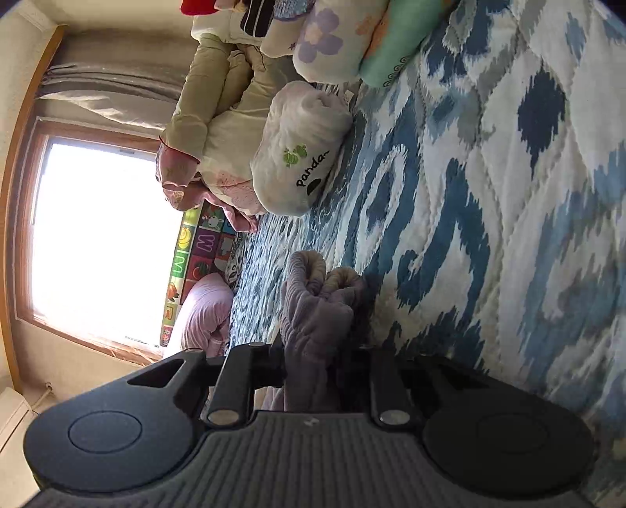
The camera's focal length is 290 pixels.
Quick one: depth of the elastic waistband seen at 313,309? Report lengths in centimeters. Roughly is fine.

~11 centimeters

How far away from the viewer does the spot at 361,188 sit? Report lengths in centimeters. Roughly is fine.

~23 centimeters

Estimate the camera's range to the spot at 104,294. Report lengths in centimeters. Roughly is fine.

~170 centimeters

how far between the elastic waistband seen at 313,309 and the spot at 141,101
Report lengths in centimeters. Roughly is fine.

~184 centimeters

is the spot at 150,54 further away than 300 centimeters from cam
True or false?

False

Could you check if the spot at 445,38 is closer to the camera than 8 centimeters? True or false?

False

